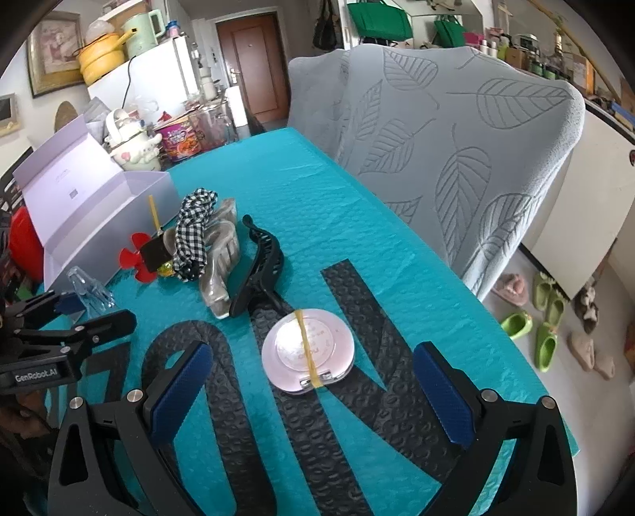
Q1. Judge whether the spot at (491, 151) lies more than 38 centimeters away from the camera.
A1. no

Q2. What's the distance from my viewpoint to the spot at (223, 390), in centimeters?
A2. 13.3 centimeters

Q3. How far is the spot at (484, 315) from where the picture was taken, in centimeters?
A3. 12.9 centimeters

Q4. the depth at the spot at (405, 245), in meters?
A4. 0.184 meters

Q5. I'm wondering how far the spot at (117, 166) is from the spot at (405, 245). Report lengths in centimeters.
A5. 52.2 centimeters

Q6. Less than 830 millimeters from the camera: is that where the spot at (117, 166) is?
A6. yes

